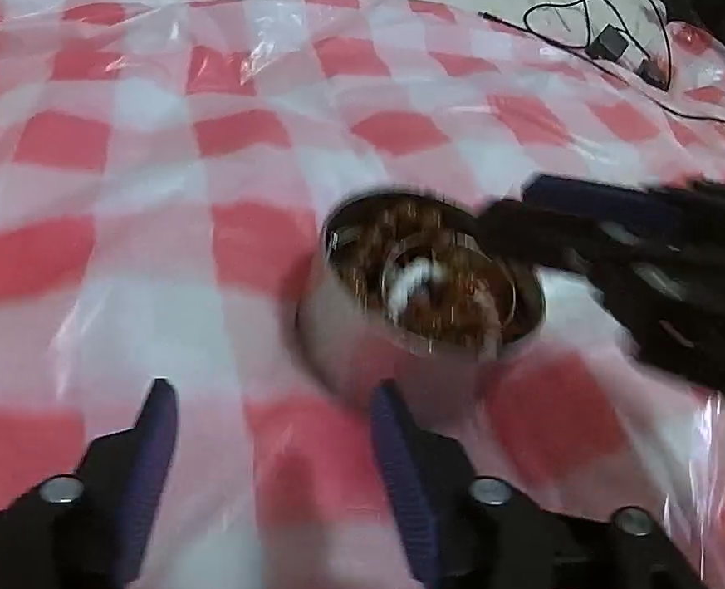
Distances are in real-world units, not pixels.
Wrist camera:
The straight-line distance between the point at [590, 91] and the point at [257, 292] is 39.0 cm.
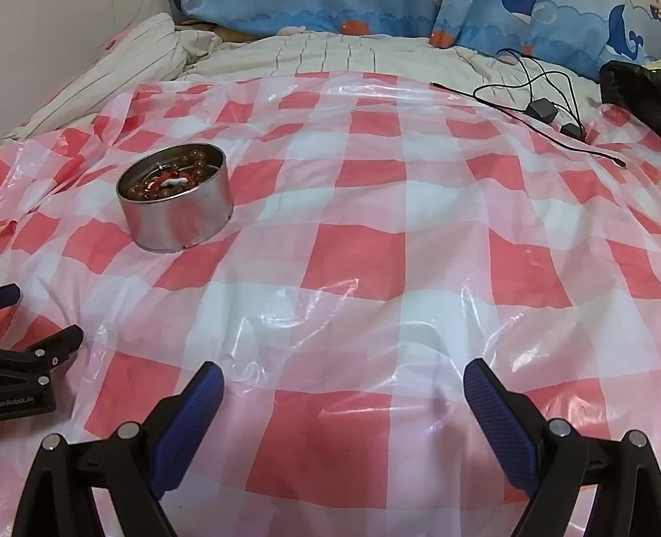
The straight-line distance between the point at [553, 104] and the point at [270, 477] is 68.9 cm.
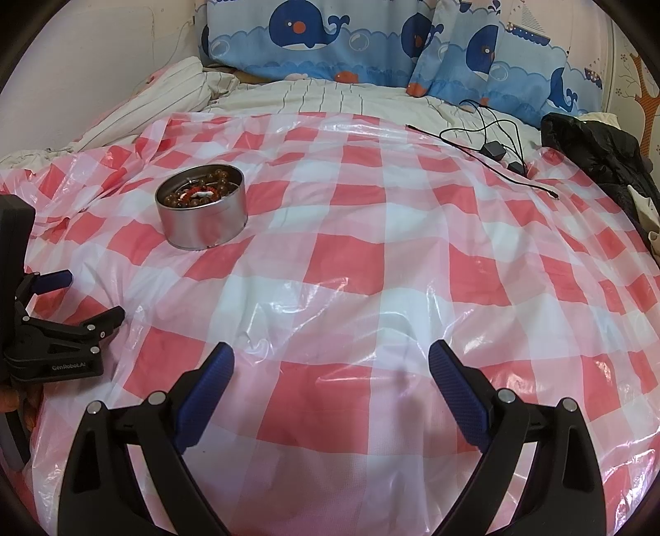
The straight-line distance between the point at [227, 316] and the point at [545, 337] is 22.3 cm.
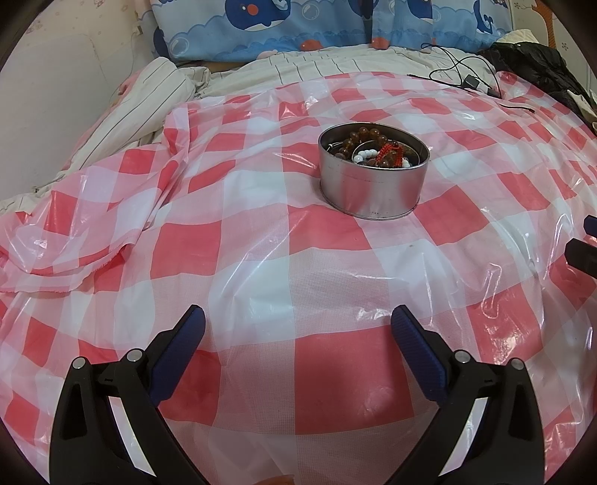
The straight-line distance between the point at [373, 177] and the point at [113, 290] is 24.1 cm.
